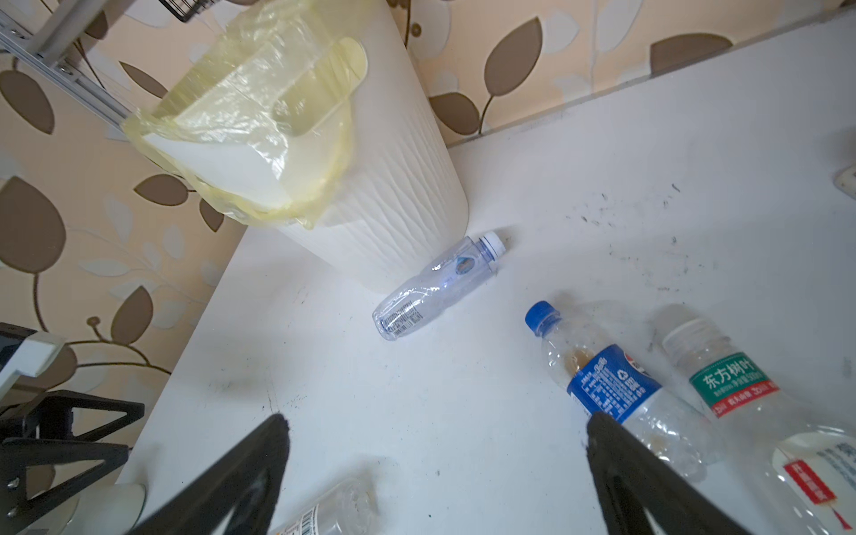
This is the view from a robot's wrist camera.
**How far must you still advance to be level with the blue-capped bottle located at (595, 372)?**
11.1 centimeters.

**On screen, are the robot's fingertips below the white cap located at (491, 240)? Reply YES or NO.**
YES.

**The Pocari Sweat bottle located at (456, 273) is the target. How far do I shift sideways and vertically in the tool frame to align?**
2.3 centimeters to the right, 8.4 centimeters down.

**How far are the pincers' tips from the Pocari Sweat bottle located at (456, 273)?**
26.8 centimeters.

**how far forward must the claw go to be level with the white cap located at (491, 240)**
27.3 centimeters.

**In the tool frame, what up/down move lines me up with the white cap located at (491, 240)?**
5.2 centimeters down.

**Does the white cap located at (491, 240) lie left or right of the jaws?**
Right.

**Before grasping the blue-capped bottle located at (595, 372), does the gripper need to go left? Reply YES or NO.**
NO.

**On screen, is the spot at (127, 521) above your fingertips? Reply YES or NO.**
NO.

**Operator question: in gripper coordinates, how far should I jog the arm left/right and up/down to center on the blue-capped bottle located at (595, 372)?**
12.3 centimeters to the right, 8.8 centimeters down.

